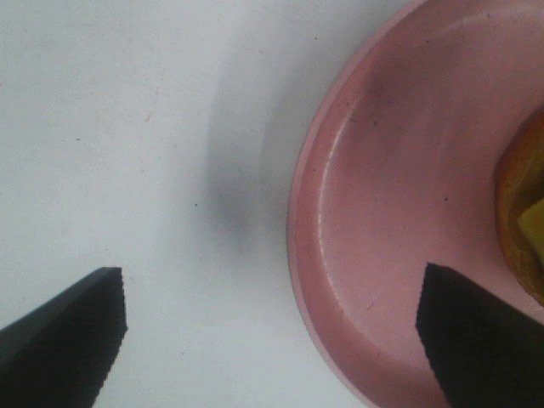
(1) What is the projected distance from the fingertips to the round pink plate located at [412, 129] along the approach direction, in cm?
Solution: 8.2
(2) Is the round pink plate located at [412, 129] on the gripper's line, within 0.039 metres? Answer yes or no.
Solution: no
